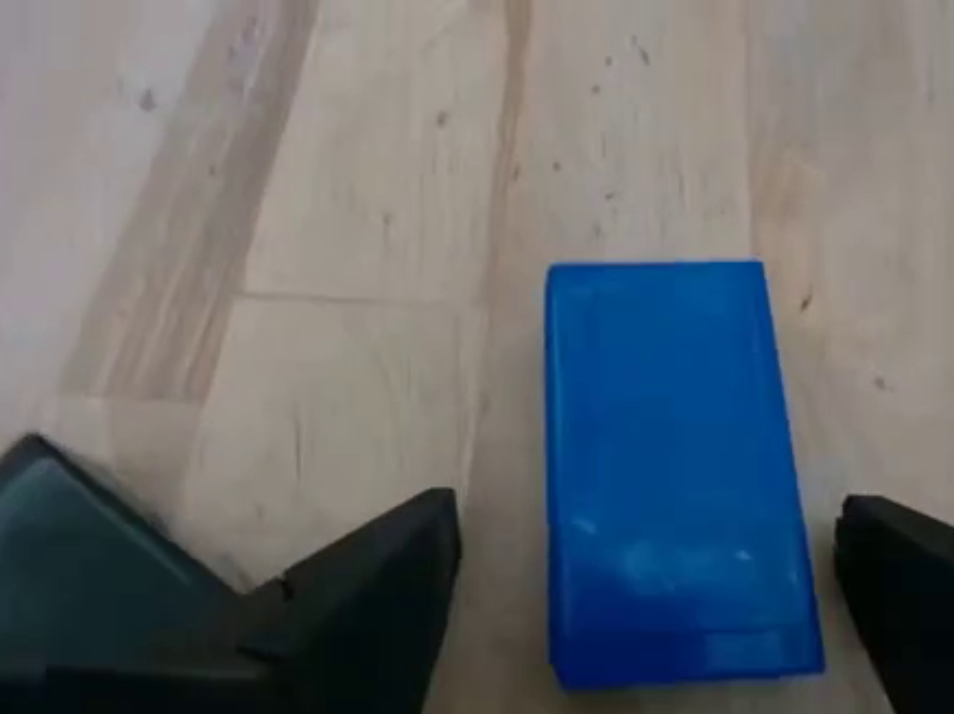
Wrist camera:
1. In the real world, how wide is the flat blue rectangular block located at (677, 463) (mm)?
34 millimetres.
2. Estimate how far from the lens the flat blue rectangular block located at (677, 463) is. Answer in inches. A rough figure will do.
4 inches.
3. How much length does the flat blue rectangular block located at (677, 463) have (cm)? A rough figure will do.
6 centimetres.
